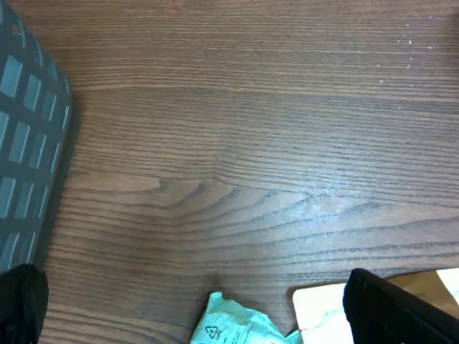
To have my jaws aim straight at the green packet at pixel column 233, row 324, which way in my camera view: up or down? Down.
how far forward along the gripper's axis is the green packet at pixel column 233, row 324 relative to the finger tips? 8.8 cm.
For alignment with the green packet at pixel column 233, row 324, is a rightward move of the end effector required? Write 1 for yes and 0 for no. 1
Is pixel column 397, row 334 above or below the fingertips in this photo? Below.
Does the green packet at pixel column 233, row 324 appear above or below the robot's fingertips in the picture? Below.
